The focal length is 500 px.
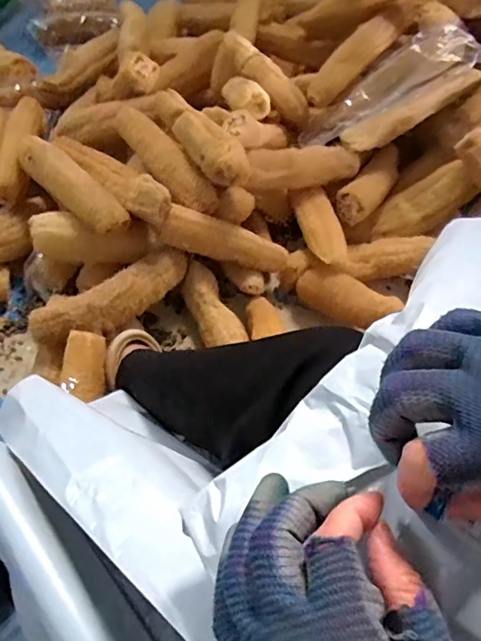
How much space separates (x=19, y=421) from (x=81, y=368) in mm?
198

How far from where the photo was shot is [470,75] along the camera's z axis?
2.940ft

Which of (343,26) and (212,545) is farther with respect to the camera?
(343,26)

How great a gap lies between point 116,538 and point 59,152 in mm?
644

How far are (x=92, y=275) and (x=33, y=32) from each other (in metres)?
0.881

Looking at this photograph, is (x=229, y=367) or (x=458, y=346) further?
(x=229, y=367)

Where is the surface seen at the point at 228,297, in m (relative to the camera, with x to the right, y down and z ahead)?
(-0.022, -0.041, 0.902)

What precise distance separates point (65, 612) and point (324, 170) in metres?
0.768

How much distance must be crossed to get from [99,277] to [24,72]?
63.1cm

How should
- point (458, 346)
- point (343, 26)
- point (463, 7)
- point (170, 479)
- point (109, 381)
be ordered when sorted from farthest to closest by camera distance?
point (343, 26) → point (463, 7) → point (109, 381) → point (170, 479) → point (458, 346)

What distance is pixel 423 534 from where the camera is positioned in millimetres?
238

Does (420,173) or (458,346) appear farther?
(420,173)

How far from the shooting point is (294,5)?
57.02 inches

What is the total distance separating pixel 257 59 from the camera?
0.999 meters

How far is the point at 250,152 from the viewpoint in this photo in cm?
87.4

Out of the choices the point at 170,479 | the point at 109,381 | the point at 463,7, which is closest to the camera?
the point at 170,479

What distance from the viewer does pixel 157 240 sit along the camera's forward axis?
2.689 ft

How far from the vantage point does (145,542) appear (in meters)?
0.363

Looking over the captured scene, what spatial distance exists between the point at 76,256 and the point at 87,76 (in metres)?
0.605

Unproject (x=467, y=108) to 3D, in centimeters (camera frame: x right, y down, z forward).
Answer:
(40.6, -37.9, 90.2)

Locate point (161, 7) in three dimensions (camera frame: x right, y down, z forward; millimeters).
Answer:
(-213, -844, 1360)

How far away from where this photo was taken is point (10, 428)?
0.488 metres

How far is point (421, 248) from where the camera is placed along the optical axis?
89.1 cm
